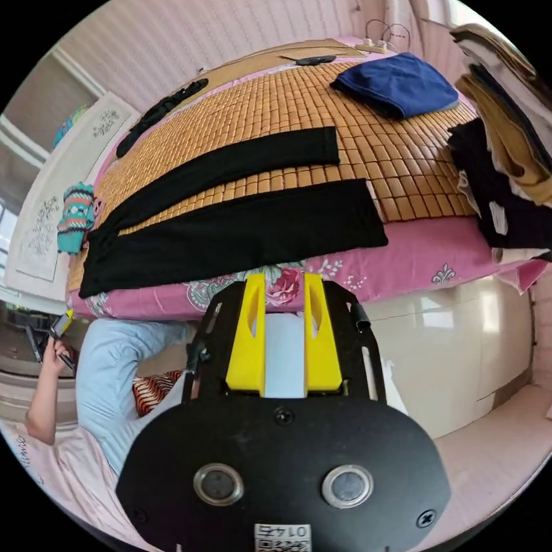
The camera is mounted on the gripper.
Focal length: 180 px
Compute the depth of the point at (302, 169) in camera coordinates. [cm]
~26.2 cm
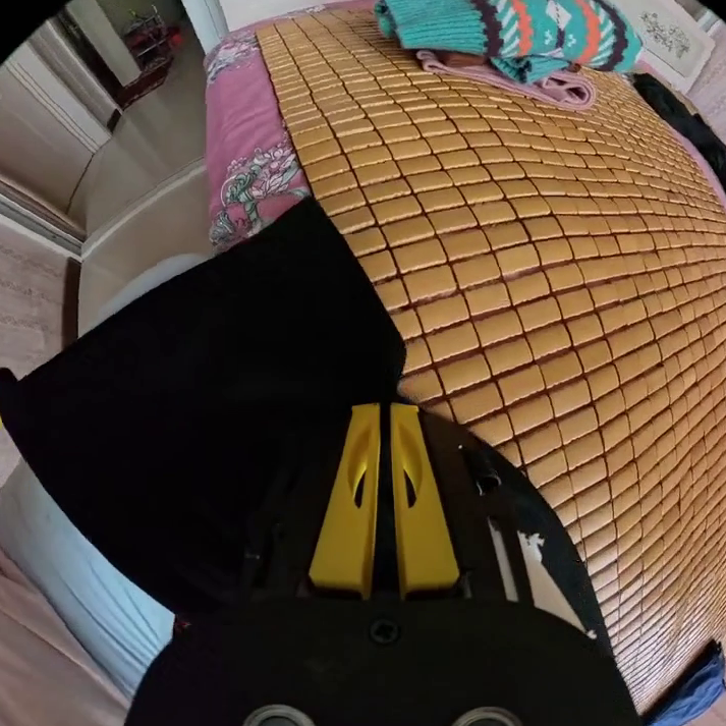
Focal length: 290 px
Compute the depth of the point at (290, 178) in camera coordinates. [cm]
~22.1 cm
